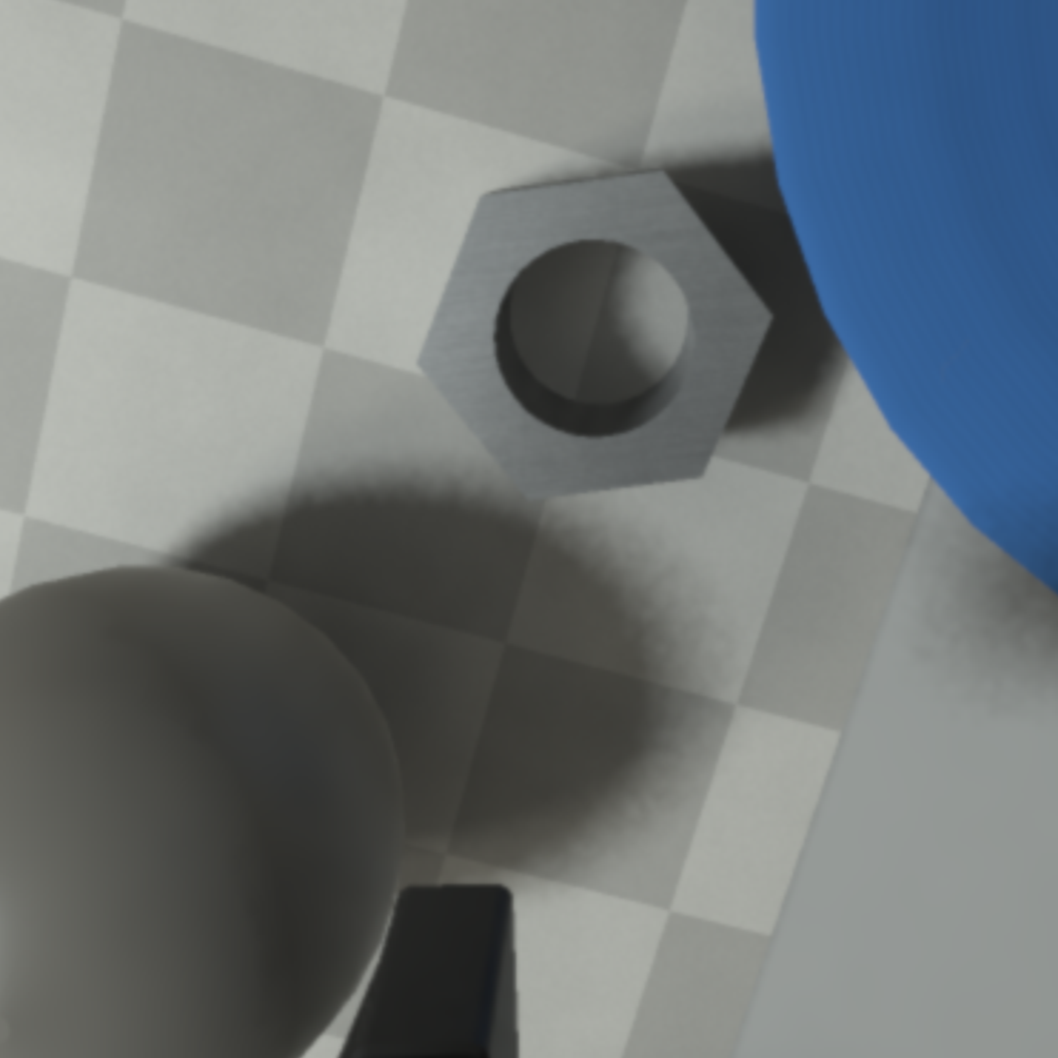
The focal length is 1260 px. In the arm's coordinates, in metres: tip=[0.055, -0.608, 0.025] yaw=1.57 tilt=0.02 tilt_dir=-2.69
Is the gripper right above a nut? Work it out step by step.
Nut: at (571, 429)
Spot straight below the gripper: (741, 635)
Gap right in the image ≈ -0.024 m
Gap up in the image ≈ 0.035 m
Image right, in the arm's axes = (cos(yaw), sin(yaw)) = (cos(1.57), sin(1.57)) = (0.001, 1.000)
Image up, in the arm's axes = (-sin(yaw), cos(yaw)) = (-1.000, 0.001)
Move = gap right × image right + gap up × image up = -0.024 × (0.001, 1.000) + 0.035 × (-1.000, 0.001) = (-0.035, -0.024) m
Goal = tip + move = (0.055, -0.608) + (-0.035, -0.024) = (0.020, -0.632) m
Distance to move = √((-0.035)² + (-0.024)²) = 0.042 m
Lined up (within 0.02 m)? 0.042 ≥ 0.02, so no
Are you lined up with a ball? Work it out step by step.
Ball: at (104, 845)
Spot straight below the gripper: (741, 635)
Gap right in the image ≈ -0.068 m
Gap up in the image ≈ 0.004 m
Image right, in the arm's axes = (cos(yaw), sin(yaw)) = (cos(1.57), sin(1.57)) = (0.001, 1.000)
Image up, in the arm's axes = (-sin(yaw), cos(yaw)) = (-1.000, 0.001)
Move = gap right × image right + gap up × image up = -0.068 × (0.001, 1.000) + 0.004 × (-1.000, 0.001) = (-0.004, -0.068) m
Goal = tip + move = (0.055, -0.608) + (-0.004, -0.068) = (0.051, -0.676) m
Distance to move = √((-0.004)² + (-0.068)²) = 0.068 m
Lined up (within 0.02 m)? 0.068 ≥ 0.02, so no
